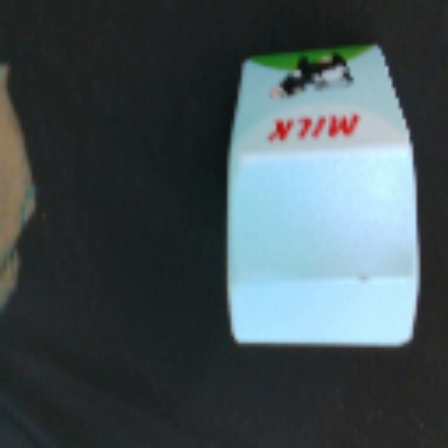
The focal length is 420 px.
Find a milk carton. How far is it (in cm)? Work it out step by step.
Location: (323, 194)
Endpoints: (229, 196), (414, 196)
Size in pixels = 414 - 229 = 185 px
Physical size ~ 5.0 cm
Depth = focal length * physical size / size in pixels = 420 * 5.0 / 185 = 11.4 cm
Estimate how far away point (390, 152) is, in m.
0.12
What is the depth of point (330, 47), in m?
0.15
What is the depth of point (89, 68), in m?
0.15
